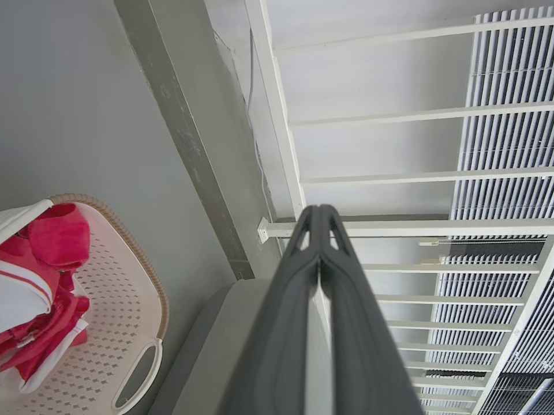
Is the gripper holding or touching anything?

The gripper doesn't appear to be holding or touching anything.

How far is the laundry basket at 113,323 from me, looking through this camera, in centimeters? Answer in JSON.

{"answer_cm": 47.3}

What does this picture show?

It shows a dark gripper above a grey floor, with a light-coloured basket of red and white clothes on one side and a white railing with slatted panels beyond it on the other.

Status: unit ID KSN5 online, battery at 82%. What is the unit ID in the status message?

The unit ID is KSN5.

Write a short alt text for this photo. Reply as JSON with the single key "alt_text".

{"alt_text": "Wrist camera view of a dark gripper over a grey floor, with a basket of red and white clothes beside a white railing"}

